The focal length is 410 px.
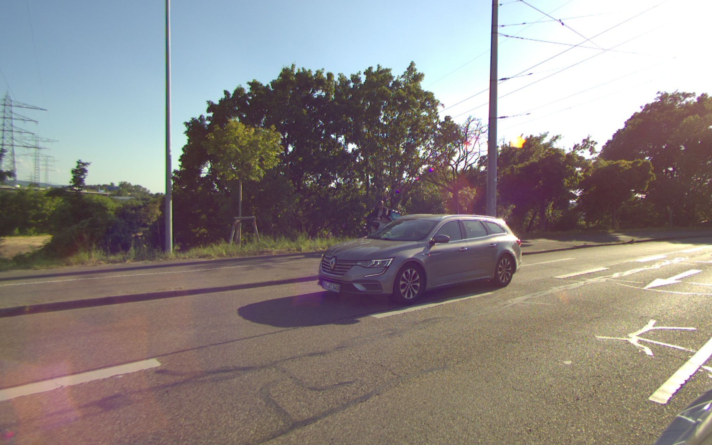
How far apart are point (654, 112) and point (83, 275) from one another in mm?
63359

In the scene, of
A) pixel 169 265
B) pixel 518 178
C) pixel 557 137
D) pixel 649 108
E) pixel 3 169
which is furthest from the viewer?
pixel 649 108

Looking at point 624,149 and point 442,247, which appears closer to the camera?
point 442,247

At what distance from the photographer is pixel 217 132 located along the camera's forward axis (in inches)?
471

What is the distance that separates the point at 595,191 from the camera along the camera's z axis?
29.6 meters

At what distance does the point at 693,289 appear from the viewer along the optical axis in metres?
8.17

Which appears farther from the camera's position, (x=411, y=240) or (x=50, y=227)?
(x=50, y=227)

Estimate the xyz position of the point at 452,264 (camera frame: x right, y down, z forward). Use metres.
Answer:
(1.72, 0.72, 7.42)

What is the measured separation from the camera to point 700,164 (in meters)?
41.8

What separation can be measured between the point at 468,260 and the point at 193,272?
5587mm

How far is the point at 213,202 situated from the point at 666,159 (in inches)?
2110

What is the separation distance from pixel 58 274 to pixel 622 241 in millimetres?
23519

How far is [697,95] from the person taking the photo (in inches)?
2016

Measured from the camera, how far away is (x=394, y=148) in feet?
69.1

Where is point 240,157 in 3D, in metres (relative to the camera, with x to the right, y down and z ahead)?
(-3.28, -1.77, 11.74)

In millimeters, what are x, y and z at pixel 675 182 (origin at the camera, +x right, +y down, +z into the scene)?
(28775, -3434, 37048)

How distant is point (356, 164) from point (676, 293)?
17334 mm

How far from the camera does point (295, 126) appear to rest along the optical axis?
1909 cm

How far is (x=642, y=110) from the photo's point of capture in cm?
5441

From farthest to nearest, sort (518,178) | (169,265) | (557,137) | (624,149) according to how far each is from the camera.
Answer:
(624,149)
(557,137)
(518,178)
(169,265)

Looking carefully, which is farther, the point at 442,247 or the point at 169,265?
the point at 169,265

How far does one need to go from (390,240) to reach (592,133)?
28.2 meters

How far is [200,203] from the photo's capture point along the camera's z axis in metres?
18.7
